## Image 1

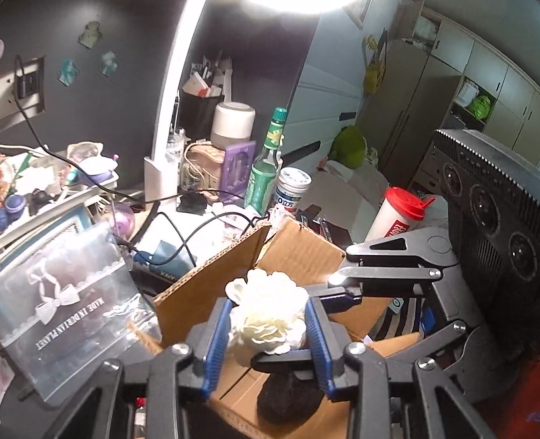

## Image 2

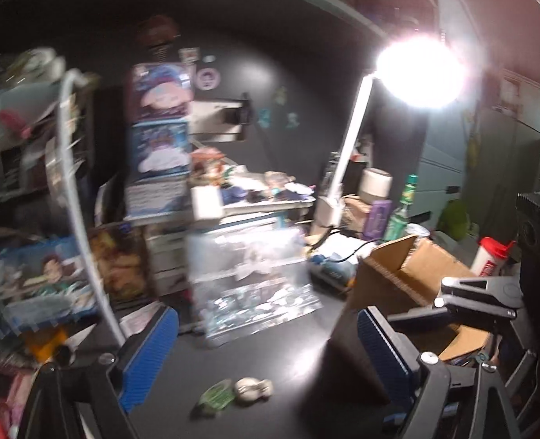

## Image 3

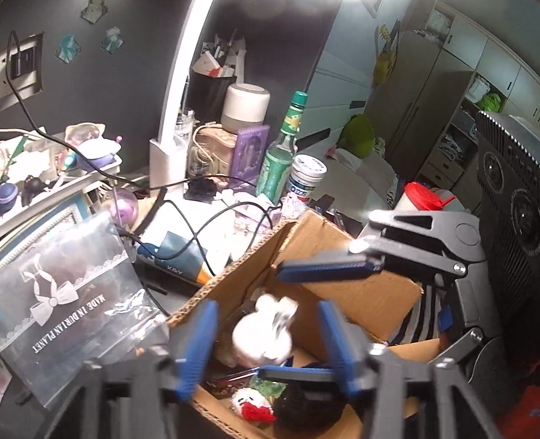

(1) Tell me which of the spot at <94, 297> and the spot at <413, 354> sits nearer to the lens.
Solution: I'd say the spot at <413, 354>.
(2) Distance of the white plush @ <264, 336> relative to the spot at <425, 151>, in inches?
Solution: Roughly 107.3 in.
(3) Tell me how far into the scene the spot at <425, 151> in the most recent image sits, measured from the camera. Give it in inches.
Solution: Around 84.7 in.
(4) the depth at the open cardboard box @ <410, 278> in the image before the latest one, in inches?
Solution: The camera is 13.8 in from the open cardboard box @ <410, 278> in the image before the latest one.
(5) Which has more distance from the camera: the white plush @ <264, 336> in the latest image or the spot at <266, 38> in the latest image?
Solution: I think the spot at <266, 38> in the latest image.
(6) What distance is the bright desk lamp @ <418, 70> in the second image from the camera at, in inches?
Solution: Depth: 12.7 in.
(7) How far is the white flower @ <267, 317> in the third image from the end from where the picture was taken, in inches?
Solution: The depth is 4.2 in.
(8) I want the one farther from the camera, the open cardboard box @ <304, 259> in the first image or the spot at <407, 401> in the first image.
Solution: The open cardboard box @ <304, 259> in the first image is more distant.
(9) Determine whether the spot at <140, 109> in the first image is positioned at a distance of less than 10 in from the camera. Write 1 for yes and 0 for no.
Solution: 0
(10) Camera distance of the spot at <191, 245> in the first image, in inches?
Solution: 12.5 in, roughly.
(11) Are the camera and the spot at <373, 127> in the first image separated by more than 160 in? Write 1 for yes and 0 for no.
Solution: 0
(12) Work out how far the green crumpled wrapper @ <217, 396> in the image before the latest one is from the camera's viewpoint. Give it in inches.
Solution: Somewhere near 9.2 in.
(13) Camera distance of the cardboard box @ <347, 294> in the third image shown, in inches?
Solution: Roughly 8.8 in from the viewpoint.
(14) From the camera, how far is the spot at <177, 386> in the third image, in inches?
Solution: It's 2.5 in away.
